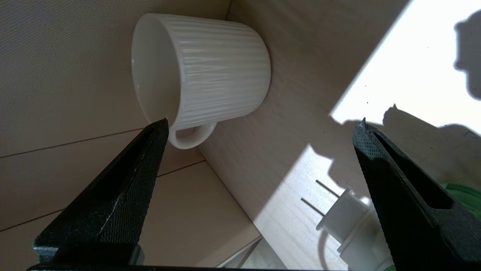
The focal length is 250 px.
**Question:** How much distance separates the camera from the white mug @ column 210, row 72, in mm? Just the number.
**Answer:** 178

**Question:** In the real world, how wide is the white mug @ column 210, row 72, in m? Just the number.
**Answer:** 0.120

